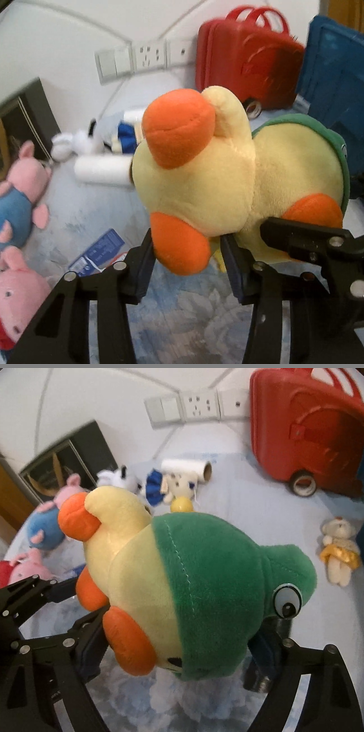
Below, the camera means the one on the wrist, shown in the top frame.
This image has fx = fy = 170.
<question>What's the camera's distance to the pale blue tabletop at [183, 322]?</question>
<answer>about 13.3 cm</answer>
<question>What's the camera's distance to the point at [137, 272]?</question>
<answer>about 7.3 cm</answer>
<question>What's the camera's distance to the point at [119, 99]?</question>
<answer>about 37.3 cm</answer>
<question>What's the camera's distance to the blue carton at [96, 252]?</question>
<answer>about 15.1 cm</answer>
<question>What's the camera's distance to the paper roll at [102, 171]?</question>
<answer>about 22.9 cm</answer>
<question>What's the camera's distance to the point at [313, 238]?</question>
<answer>about 5.8 cm</answer>
